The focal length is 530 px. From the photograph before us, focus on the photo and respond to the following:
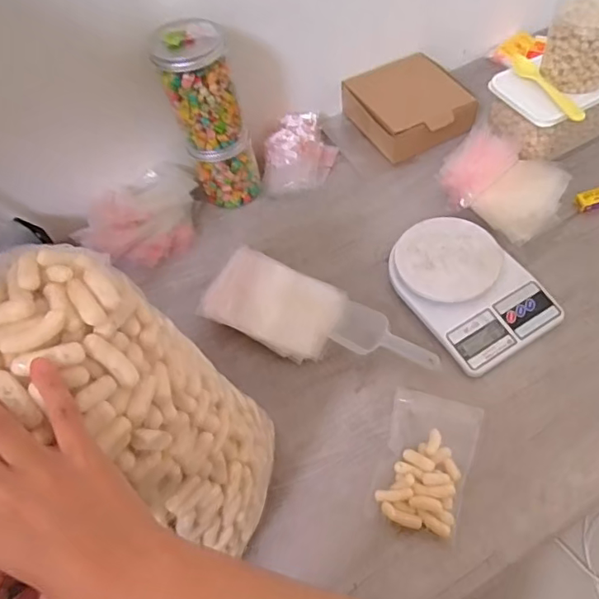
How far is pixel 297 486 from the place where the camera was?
1.891 ft

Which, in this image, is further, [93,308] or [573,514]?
[573,514]

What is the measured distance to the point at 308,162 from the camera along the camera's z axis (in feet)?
2.838

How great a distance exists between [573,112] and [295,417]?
1.849ft

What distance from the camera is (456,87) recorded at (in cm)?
86.0

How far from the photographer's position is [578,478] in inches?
20.96

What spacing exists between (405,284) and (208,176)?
351mm

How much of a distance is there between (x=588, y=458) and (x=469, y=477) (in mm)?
139

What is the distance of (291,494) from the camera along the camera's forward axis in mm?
571

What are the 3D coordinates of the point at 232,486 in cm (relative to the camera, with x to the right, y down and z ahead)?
(-5.4, 15.3, 43.3)

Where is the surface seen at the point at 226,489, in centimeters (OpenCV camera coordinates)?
(-5.9, 15.5, 42.9)

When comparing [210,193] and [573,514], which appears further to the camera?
[210,193]

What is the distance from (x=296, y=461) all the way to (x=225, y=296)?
23.1 cm

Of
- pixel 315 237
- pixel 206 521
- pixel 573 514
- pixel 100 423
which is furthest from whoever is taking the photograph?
pixel 315 237

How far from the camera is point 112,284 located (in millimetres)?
348

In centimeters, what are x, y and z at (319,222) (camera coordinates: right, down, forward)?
(3.3, -11.8, 82.8)

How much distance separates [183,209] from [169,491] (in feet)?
1.734

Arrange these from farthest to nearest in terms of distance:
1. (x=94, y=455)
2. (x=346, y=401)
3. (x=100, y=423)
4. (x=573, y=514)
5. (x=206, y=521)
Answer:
(x=346, y=401)
(x=573, y=514)
(x=206, y=521)
(x=100, y=423)
(x=94, y=455)

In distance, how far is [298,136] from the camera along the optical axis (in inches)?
33.61

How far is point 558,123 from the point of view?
0.742 meters

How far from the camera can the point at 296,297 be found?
2.265ft

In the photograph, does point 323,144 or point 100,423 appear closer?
point 100,423

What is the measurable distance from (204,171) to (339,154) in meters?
0.221
